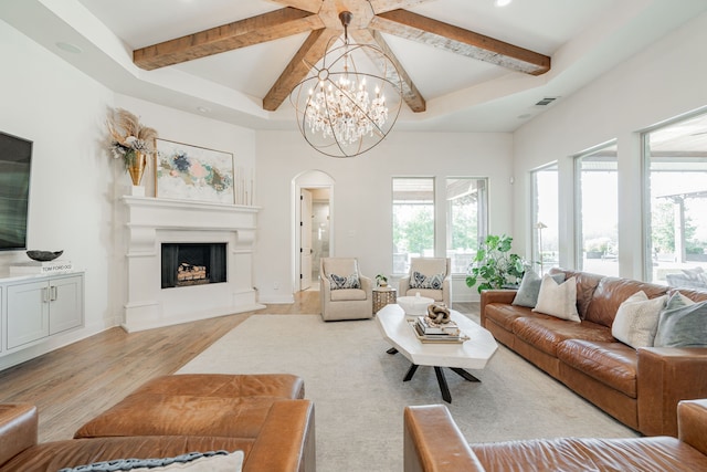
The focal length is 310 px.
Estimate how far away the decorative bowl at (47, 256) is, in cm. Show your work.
Endpoints: (25, 254), (62, 254)
Real span ≈ 35.8 cm
Span in the image = 62 - 25 = 37 px
Depth = focal length * real span / span in the image = 310 * 35.8 / 37 = 299.9 cm
